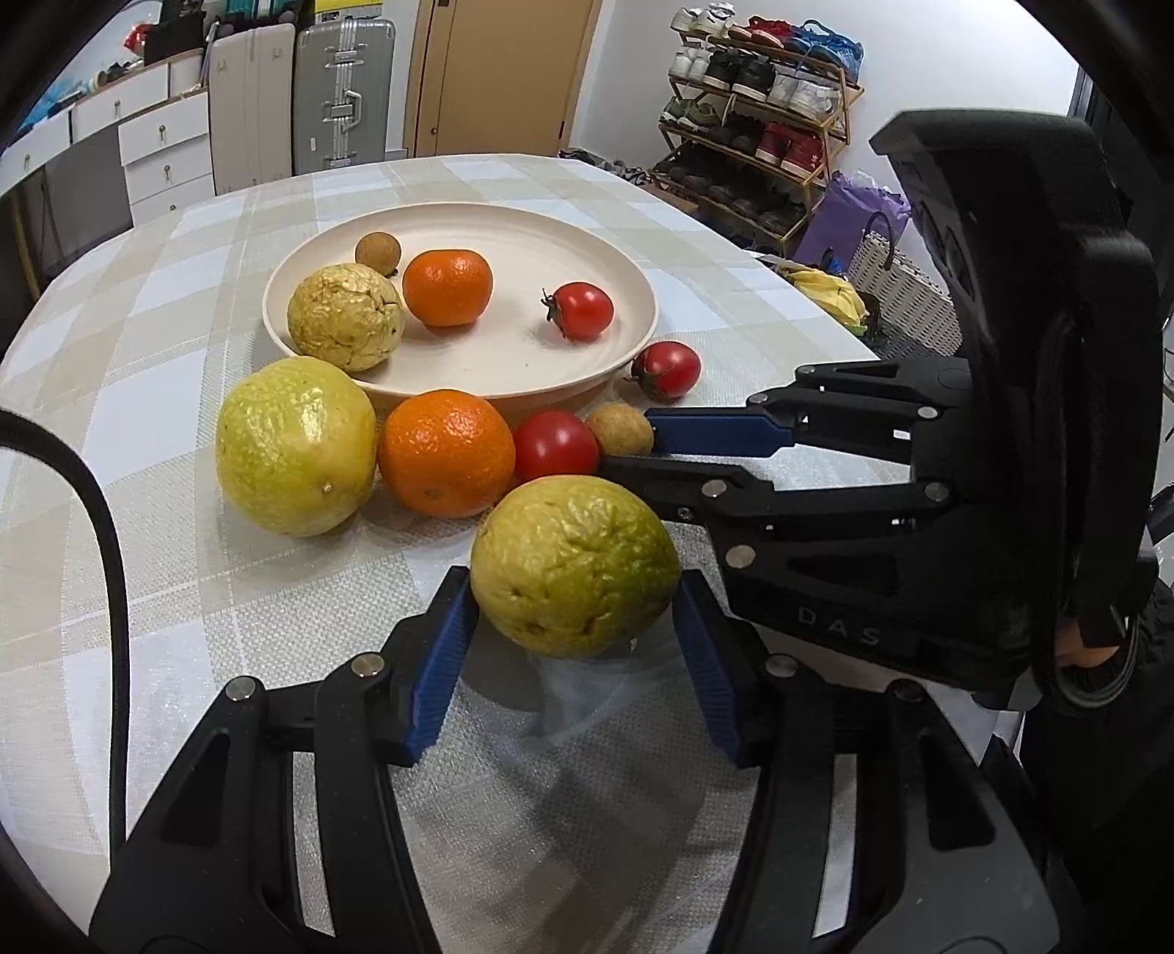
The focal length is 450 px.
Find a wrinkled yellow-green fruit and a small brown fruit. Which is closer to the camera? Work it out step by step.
Wrinkled yellow-green fruit: at (577, 568), depth ≈ 10.4 cm
Small brown fruit: at (621, 432), depth ≈ 17.8 cm
Comparison: 10.4 < 17.8
Closer: wrinkled yellow-green fruit
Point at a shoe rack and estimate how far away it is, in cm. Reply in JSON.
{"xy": [833, 130], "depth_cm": 123.5}
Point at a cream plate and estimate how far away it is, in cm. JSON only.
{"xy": [511, 352], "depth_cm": 24.0}
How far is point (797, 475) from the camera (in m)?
0.205
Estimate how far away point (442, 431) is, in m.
0.145
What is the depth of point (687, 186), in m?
1.874
